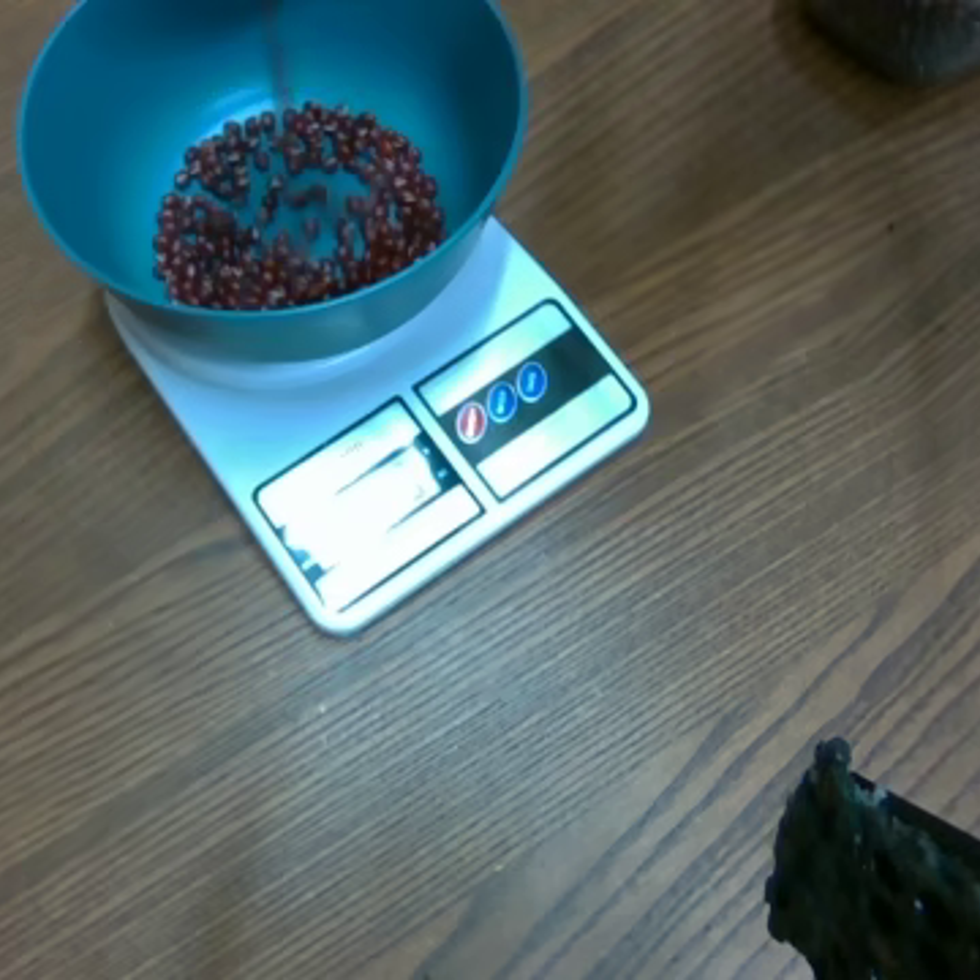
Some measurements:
camera to the blue bowl near (x=156, y=66) distance pls
33.7 centimeters
sideways and vertical correction to aim the gripper at the blue bowl near (x=156, y=66)?
Left 8.3 centimeters, up 7.0 centimeters
Distance of the white scale near (x=385, y=450) from the gripper fingertips?
24.0 centimeters
